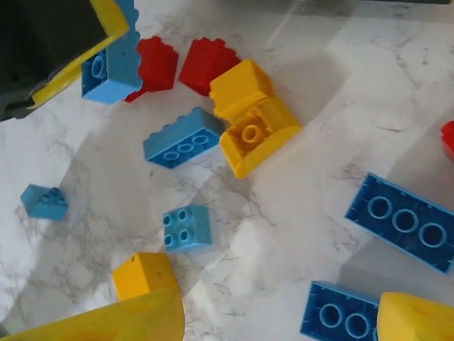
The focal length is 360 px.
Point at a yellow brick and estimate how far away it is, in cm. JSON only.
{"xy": [246, 84], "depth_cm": 26.3}
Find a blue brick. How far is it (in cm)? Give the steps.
Pixel: (427, 231)
Opposite edges: (397, 247), (421, 197)
Size in the image = √((421 - 397)² + (247 - 197)²) = 55 px
Actual size ≈ 3.1 cm
Depth = focal length × actual size / size in the image = 360 × 3.1 / 55 = 20.3 cm
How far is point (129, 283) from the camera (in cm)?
27.0
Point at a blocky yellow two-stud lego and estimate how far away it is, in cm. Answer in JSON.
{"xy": [145, 273], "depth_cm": 26.7}
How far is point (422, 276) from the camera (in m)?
0.208
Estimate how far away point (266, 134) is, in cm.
26.2
